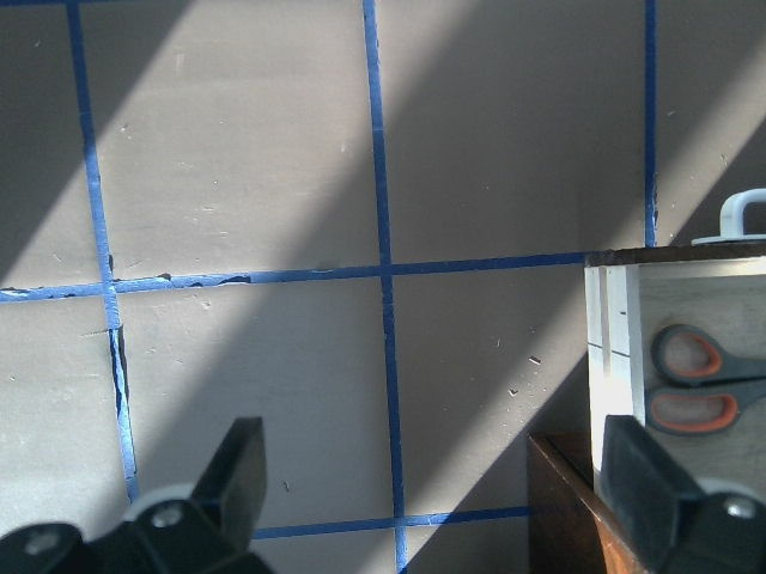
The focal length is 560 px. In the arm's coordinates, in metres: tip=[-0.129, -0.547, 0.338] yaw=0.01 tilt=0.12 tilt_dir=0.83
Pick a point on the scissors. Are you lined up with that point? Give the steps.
Scissors: at (719, 383)
Spot straight below the gripper: (383, 284)
Error right in the picture ≈ 0.231 m
Error up in the picture ≈ -0.060 m
Picture right, in the arm's axes = (cos(yaw), sin(yaw)) = (cos(0.01), sin(0.01)) = (1.000, 0.010)
Picture up, in the arm's axes = (-sin(yaw), cos(yaw)) = (-0.010, 1.000)
Move = error right × picture right + error up × picture up = 0.231 × (1.000, 0.010) + (-0.060) × (-0.010, 1.000) = (0.232, -0.058) m
Target = tip + move = (-0.129, -0.547) + (0.232, -0.058) = (0.103, -0.605) m
Distance to move = √(0.232² + (-0.058)²) = 0.239 m
Lined up (within 0.02 m)? 0.239 ≥ 0.02, so no
